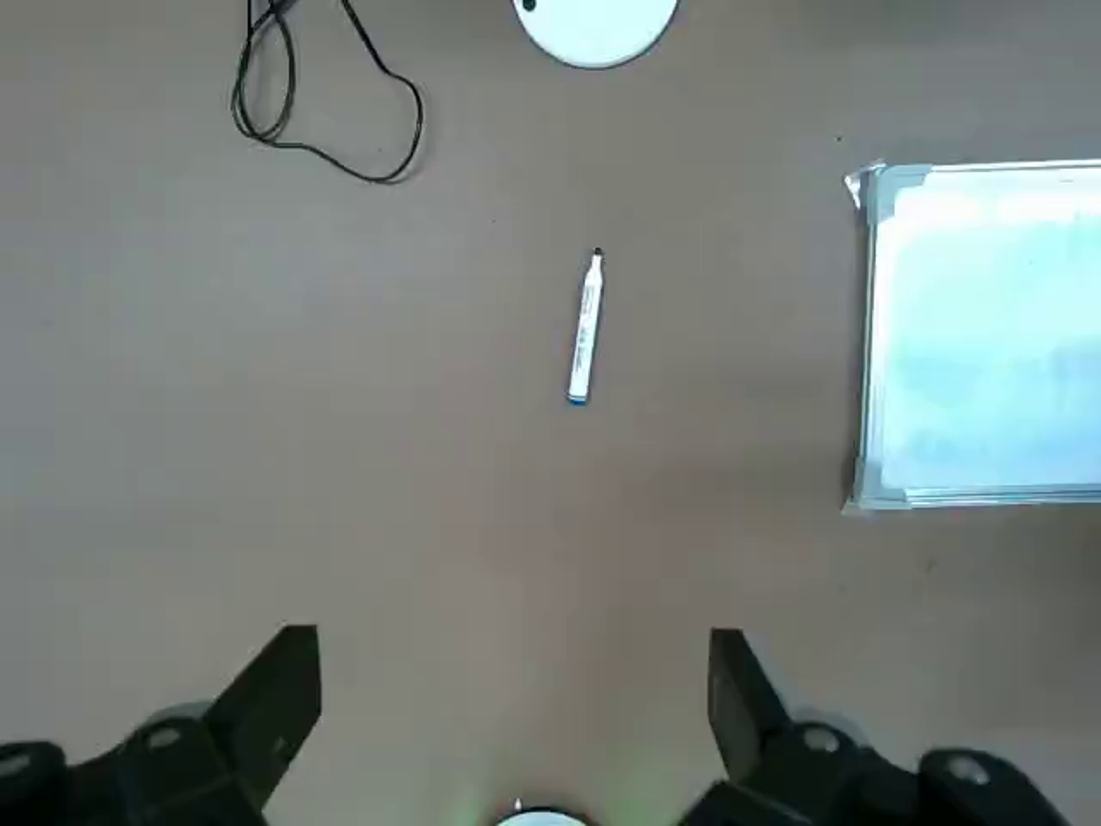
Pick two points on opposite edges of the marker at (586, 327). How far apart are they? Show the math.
True size: about 13.7 cm
Edge pixels: (576, 403), (597, 248)
Size in the image = sqrt((597 - 576)^2 + (403 - 248)^2) = 156 px
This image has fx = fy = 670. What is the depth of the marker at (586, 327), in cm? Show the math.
Distance from the camera = focal length * true size / size in the image = 670 * 13.7 / 156 = 58.8 cm
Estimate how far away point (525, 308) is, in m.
0.59
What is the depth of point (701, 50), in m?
0.55
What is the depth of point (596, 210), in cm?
57.8
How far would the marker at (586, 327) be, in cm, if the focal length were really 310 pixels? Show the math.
Distance from the camera = focal length * true size / size in the image = 310 * 13.7 / 156 = 27.2 cm
